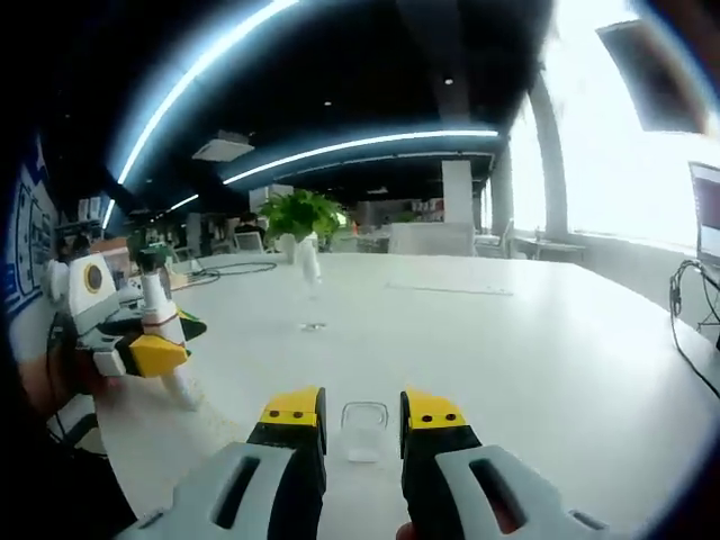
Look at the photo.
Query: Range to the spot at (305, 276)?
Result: ~0.32 m
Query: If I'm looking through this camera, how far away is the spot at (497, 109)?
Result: ~2.54 m
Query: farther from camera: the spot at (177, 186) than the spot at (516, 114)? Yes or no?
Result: yes
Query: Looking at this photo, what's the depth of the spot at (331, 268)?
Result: ~0.84 m
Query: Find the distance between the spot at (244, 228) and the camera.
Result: ~3.39 m
